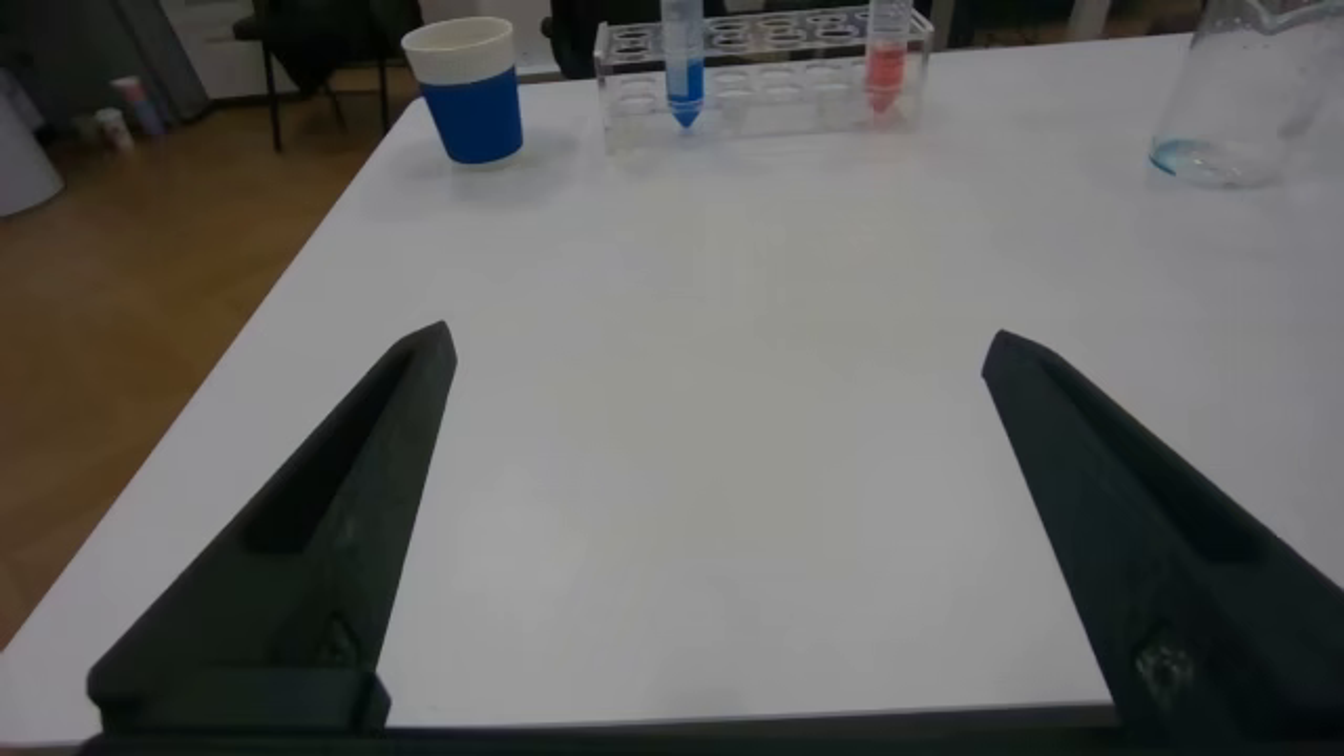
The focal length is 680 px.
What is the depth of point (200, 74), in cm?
274.1
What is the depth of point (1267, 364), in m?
0.306
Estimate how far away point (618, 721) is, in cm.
21.5
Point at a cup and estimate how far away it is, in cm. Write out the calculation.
Pixel: (458, 51)
Edge pixels: (424, 96), (518, 86)
Apparent size = sqrt((518 - 424)^2 + (96 - 86)^2) = 95 px
Actual size: about 6.5 cm
Distance from the camera = focal length * actual size / apparent size = 680 * 6.5 / 95 = 46.5 cm
